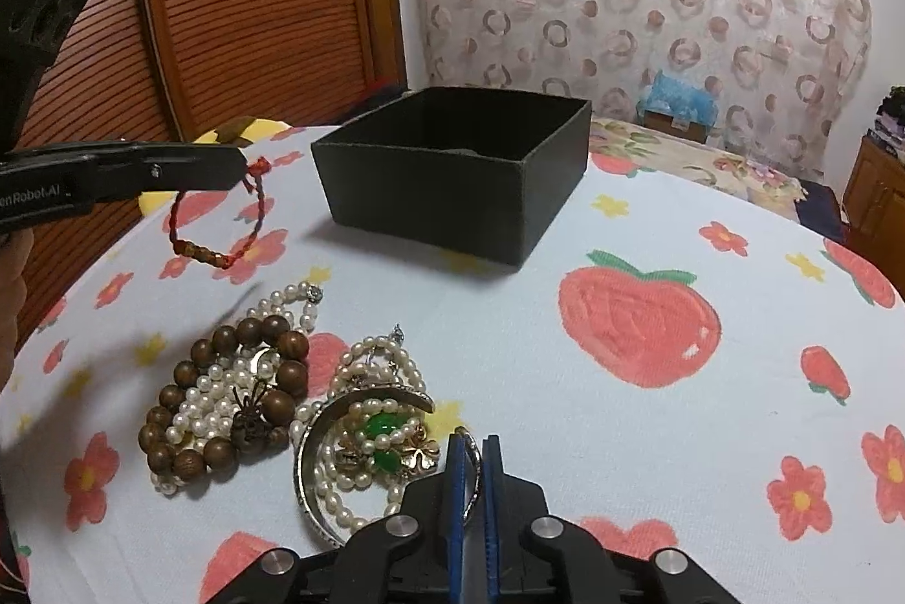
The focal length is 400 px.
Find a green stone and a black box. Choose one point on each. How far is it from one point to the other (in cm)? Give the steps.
Green stone: pixel (383, 423), depth ≈ 13.0 cm
Black box: pixel (473, 171), depth ≈ 16.2 cm
Offset in the image plane ≈ 10.7 cm
Depth offset = 16.2 − 13.0 = 3.2 cm
Total distance = √(offset in the image plane² + depth offset²) = √(10.7² + 3.2²) = 11.2 cm
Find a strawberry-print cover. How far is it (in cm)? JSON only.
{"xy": [635, 446], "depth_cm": 13.1}
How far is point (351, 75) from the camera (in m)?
1.03
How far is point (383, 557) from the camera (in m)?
0.07
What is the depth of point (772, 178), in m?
0.90
